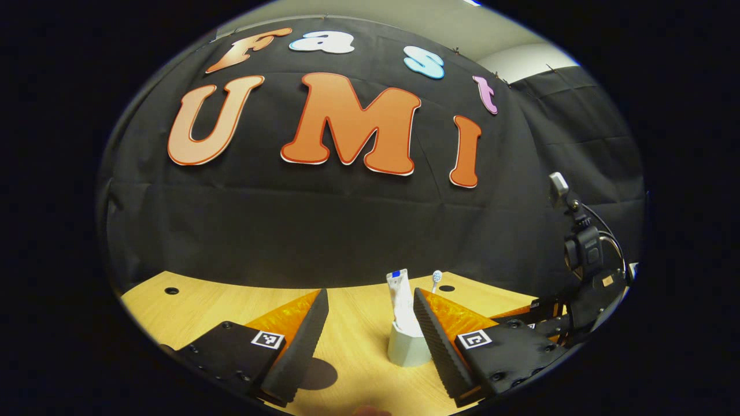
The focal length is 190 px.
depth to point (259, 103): 32.9 centimetres
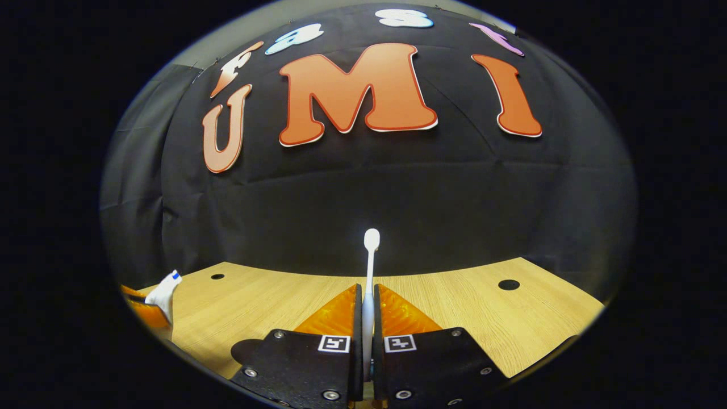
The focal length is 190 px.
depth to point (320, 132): 39.7 centimetres
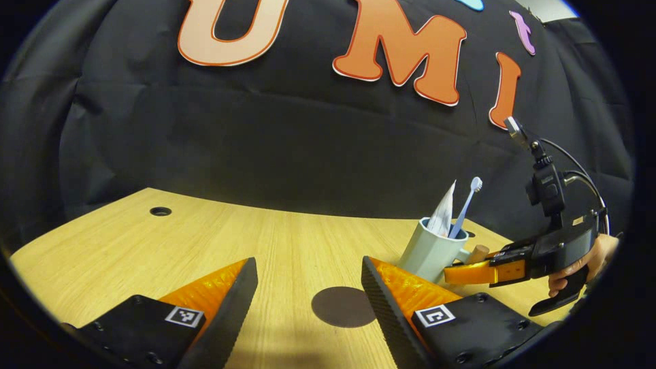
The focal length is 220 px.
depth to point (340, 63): 41.7 centimetres
